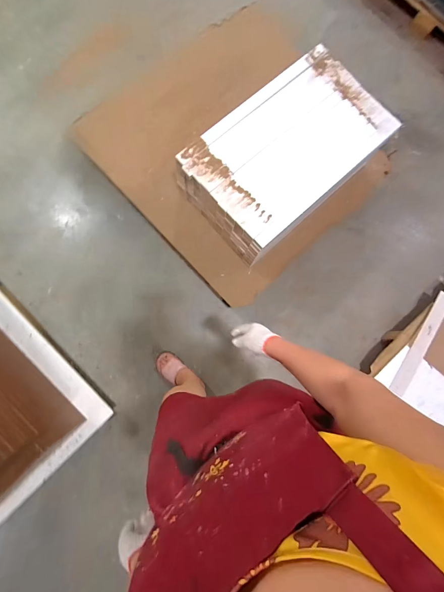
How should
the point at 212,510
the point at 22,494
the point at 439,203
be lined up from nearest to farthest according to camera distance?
1. the point at 212,510
2. the point at 22,494
3. the point at 439,203

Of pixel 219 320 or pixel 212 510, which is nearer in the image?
pixel 212 510

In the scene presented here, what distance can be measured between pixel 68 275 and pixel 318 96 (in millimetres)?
1318

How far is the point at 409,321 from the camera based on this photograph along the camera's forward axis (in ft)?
4.18

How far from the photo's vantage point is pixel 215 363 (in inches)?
52.61

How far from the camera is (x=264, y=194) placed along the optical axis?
1052 millimetres

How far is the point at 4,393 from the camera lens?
0.73 m

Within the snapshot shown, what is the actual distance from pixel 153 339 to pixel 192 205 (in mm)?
625

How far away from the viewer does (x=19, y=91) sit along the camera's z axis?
1.39 m

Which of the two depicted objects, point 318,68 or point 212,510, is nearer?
point 212,510

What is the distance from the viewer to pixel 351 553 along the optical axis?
0.545ft

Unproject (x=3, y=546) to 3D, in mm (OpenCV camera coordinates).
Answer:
(-939, 1076, 1197)

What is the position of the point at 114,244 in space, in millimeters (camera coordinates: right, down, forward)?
(-501, -239, 1334)

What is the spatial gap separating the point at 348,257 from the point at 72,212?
4.527 ft

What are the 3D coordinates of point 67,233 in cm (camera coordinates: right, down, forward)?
(-73.4, -29.6, 135.8)

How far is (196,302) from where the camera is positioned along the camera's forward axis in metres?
1.29

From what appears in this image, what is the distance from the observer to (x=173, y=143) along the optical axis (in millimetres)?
1343

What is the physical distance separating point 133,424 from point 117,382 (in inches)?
8.02

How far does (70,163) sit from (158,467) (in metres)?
1.41

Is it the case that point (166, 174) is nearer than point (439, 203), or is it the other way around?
point (166, 174)

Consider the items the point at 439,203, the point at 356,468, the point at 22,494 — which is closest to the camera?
the point at 356,468

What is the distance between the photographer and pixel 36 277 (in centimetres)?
128.9

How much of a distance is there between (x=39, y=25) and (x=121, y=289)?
148.1 centimetres
